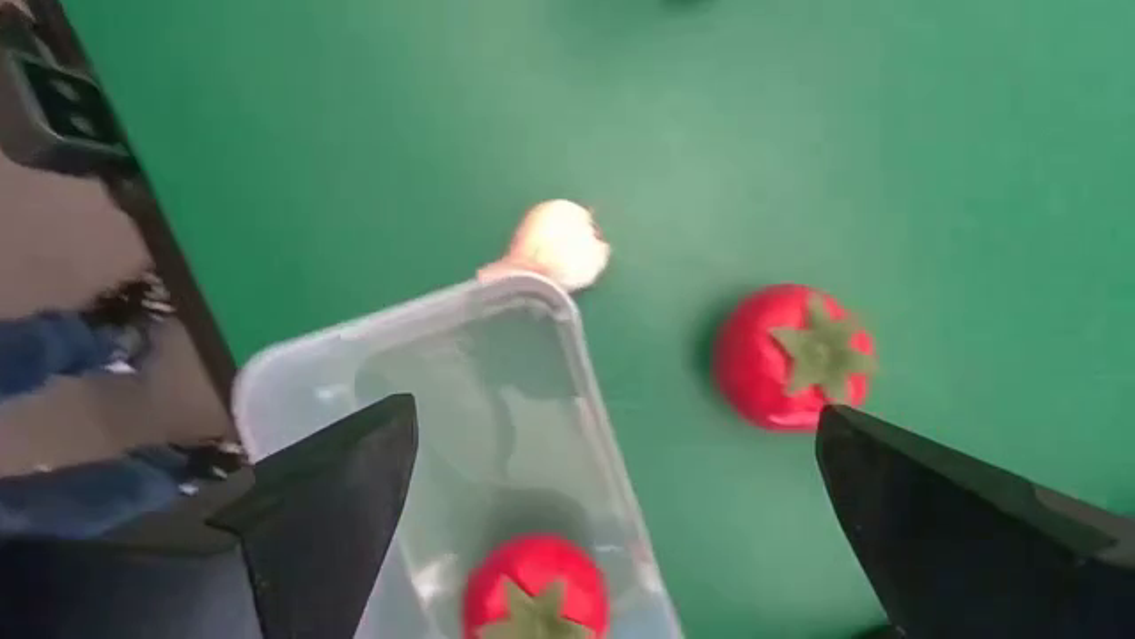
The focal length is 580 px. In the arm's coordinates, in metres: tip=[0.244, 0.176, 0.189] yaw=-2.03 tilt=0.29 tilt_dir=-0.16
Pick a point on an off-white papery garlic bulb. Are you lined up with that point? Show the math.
Off-white papery garlic bulb: at (557, 249)
Where the gripper would land: (623, 328)
Error right in the picture ≈ -0.030 m
Error up in the picture ≈ 0.040 m
Picture right, in the arm's axes = (cos(yaw), sin(yaw)) = (cos(-2.03), sin(-2.03)) = (-0.443, -0.896)
Picture up, in the arm's axes = (-sin(yaw), cos(yaw)) = (0.896, -0.443)
Move = error right × picture right + error up × picture up = -0.030 × (-0.443, -0.896) + 0.040 × (0.896, -0.443) = (0.049, 0.009) m
Target = tip + move = (0.244, 0.176) + (0.049, 0.009) = (0.293, 0.185) m
Length of the move = √(0.049² + 0.009²) = 0.050 m
Lined up (within 0.02 m)? 0.050 ≥ 0.02, so no
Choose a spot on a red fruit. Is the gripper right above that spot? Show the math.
Red fruit: at (793, 362)
Where the gripper would land: (623, 328)
Error right in the picture ≈ 0.070 m
Error up in the picture ≈ -0.008 m
Picture right, in the arm's axes = (cos(yaw), sin(yaw)) = (cos(-2.03), sin(-2.03)) = (-0.443, -0.896)
Picture up, in the arm's axes = (-sin(yaw), cos(yaw)) = (0.896, -0.443)
Move = error right × picture right + error up × picture up = 0.070 × (-0.443, -0.896) + (-0.008) × (0.896, -0.443) = (-0.038, -0.059) m
Target = tip + move = (0.244, 0.176) + (-0.038, -0.059) = (0.206, 0.117) m
Length of the move = √((-0.038)² + (-0.059)²) = 0.070 m
Lined up (within 0.02 m)? 0.070 ≥ 0.02, so no
